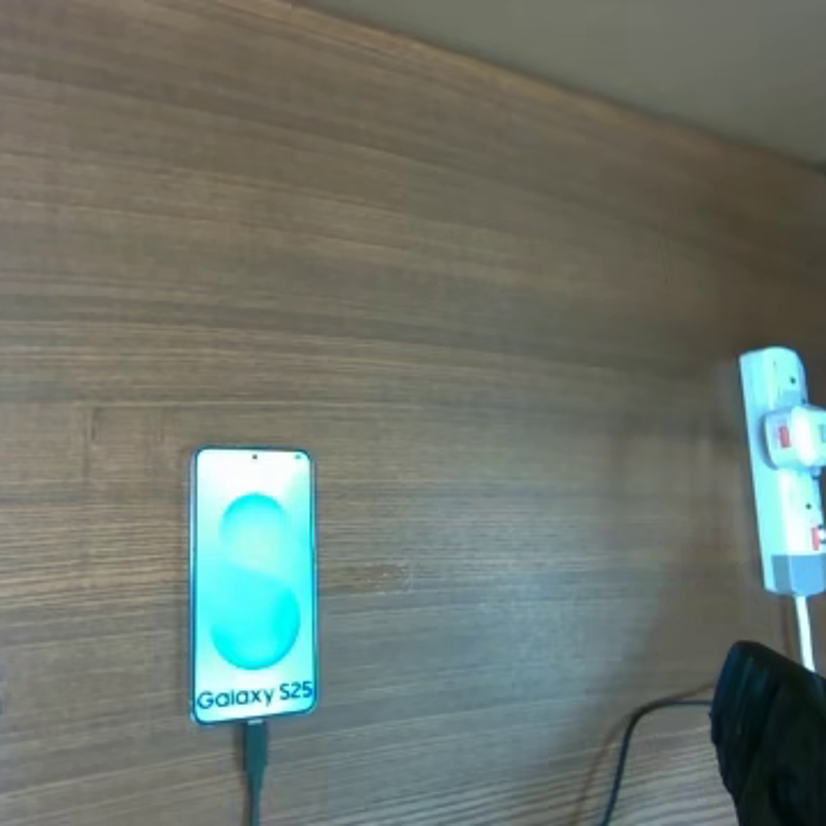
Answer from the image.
> Estimate the left/right move needed to align the gripper with the phone.
(A) 0.061 m to the right (B) 0.061 m to the left
B
> Question for the scene: gripper goes 0.16 m ahead in its facing direction — is the phone still beyond it?
(A) Yes (B) No
A
